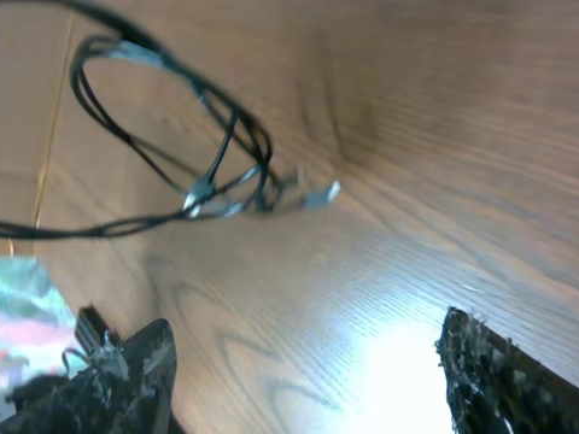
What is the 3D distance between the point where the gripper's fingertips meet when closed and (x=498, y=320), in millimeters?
246

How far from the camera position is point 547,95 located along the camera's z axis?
267 millimetres

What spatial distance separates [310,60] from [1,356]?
1.155 m

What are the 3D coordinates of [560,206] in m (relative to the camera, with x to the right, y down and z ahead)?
(0.184, -0.007, 0.260)

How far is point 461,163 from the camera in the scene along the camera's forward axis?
0.304 metres

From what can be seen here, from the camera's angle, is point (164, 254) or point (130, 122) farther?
point (130, 122)

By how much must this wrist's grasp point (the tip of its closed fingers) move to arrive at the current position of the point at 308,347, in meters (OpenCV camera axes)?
(0.017, 0.099, 0.305)

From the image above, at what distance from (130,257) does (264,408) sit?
0.345 m

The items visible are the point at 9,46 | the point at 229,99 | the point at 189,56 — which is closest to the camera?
the point at 229,99

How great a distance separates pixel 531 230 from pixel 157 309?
1.656 feet

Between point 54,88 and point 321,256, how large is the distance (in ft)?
2.624

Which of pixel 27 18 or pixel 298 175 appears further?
pixel 27 18

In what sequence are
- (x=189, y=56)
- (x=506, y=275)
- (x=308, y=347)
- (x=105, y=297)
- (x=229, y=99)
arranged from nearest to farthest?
(x=506, y=275), (x=308, y=347), (x=229, y=99), (x=189, y=56), (x=105, y=297)

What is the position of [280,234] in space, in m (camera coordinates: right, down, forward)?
(-0.010, 0.019, 0.429)

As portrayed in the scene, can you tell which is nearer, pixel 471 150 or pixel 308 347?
pixel 471 150

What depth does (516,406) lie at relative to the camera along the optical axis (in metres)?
0.061

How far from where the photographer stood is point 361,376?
358mm

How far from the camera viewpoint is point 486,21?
0.294 meters

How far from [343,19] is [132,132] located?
418mm

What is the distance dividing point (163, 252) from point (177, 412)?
227 millimetres

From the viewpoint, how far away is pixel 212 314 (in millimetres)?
503

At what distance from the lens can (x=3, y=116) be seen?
32.74 inches

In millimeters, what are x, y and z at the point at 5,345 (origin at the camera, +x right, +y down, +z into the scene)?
(-754, 341, 1048)

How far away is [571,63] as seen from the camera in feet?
0.846

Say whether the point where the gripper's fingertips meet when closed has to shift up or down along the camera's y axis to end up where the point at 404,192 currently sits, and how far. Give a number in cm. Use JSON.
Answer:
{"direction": "up", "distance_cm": 5.6}

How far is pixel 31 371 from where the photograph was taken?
112.6cm

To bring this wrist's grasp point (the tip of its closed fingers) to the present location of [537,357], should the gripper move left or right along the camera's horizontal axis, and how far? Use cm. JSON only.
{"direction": "right", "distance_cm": 17.1}
